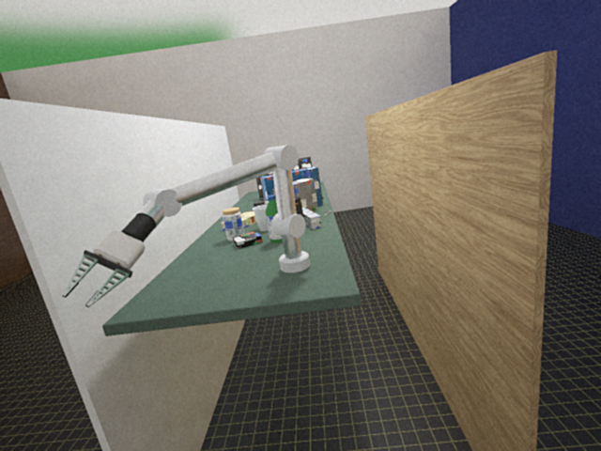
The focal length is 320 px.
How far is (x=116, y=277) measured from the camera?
58.1 cm

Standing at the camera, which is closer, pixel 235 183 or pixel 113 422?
pixel 235 183

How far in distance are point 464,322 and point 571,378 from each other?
2.493 ft

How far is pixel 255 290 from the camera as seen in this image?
788 mm

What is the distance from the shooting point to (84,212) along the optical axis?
840mm

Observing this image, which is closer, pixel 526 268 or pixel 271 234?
pixel 526 268

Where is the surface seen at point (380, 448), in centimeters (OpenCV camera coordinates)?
(29.6, 82.3, 119.8)

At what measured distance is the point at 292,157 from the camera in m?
0.806

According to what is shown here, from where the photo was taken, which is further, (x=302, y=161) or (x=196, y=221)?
(x=302, y=161)

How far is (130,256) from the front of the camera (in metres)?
0.603

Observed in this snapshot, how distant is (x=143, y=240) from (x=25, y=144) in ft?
1.119

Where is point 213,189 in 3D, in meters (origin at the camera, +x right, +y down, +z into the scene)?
(-0.202, -0.084, 0.755)

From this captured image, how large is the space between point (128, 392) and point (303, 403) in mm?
806

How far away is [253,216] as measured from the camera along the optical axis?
1.457 m

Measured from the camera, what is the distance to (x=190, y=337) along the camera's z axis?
1.348m

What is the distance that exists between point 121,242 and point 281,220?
0.370 metres

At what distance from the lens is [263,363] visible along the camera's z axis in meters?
1.763
